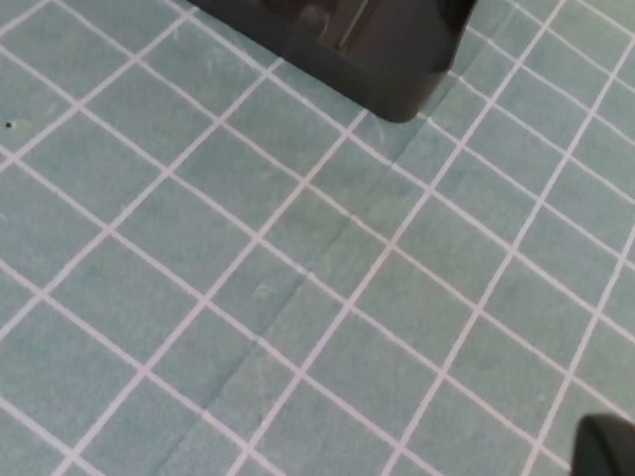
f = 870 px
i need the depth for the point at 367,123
approx. 16.5 in
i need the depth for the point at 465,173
approx. 16.7 in
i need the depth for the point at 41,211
approx. 13.2 in
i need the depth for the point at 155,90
approx. 15.2 in
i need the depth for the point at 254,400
approx. 12.8 in
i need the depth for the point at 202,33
approx. 16.3 in
